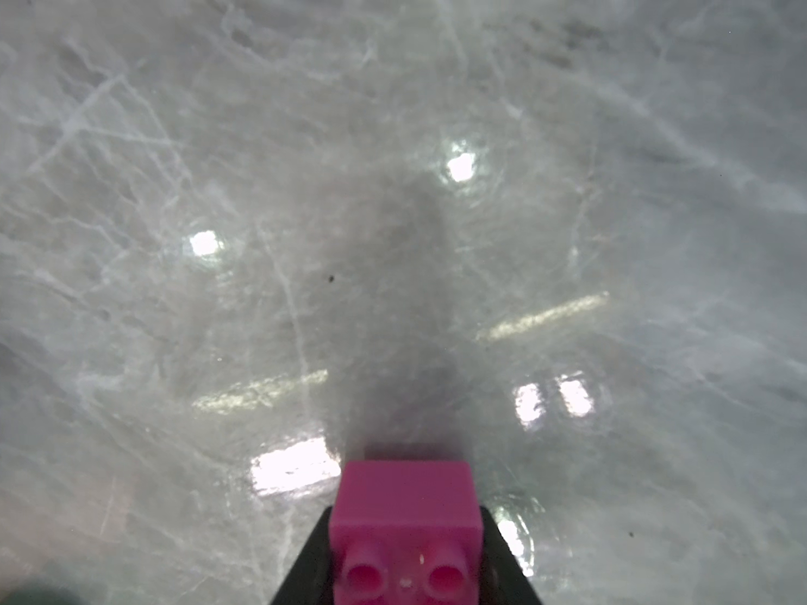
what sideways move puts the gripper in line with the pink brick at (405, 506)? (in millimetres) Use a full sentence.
Seen from the wrist camera, the pink brick at (405, 506) is offset from the fingertips by 1 millimeter to the left.

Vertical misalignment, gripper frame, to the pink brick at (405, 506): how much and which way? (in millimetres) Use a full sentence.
In the wrist camera image, the vertical offset of the pink brick at (405, 506) from the gripper's pointing line is 19 millimeters up.

